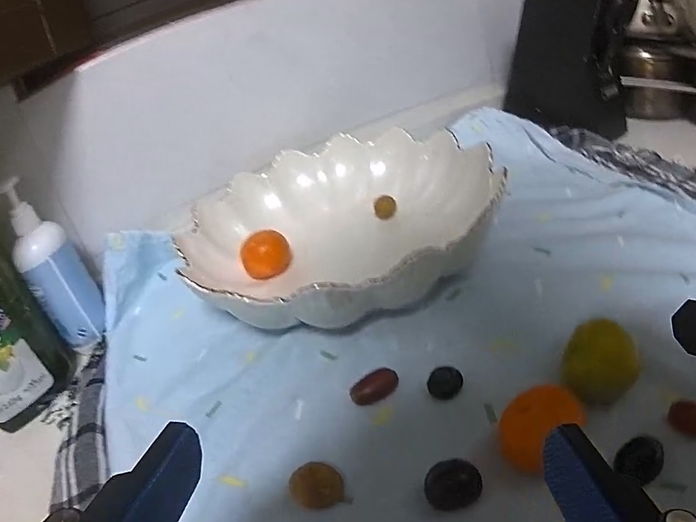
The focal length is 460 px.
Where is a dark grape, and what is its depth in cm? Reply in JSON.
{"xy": [453, 484], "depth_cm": 20.5}
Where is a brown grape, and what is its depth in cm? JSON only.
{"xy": [316, 486], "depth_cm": 22.1}
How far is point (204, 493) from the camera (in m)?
0.24
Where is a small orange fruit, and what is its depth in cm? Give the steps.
Pixel: (264, 254)
Opposite edges: (242, 263), (289, 245)
Size in the image = sqrt((289 - 242)^2 + (263 - 245)^2) = 50 px
True size ≈ 4.5 cm
Depth = focal length * true size / size in the image = 460 * 4.5 / 50 = 41.4 cm
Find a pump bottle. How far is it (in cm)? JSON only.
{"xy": [46, 271], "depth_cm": 32.8}
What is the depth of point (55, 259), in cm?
33.2
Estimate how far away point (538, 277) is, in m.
0.33
